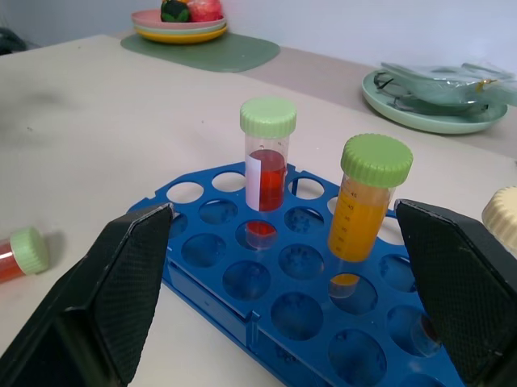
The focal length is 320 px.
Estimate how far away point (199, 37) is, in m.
0.646
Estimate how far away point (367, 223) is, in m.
0.172
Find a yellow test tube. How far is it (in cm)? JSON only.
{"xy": [376, 160], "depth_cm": 15.3}
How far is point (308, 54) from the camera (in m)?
0.645
